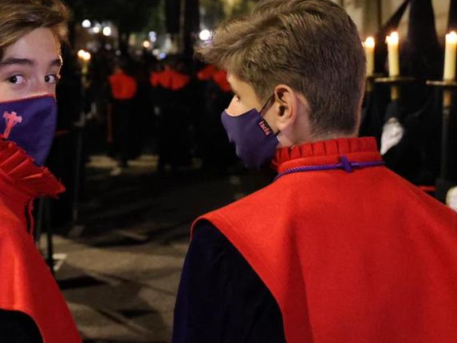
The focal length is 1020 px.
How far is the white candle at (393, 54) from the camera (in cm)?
553.1
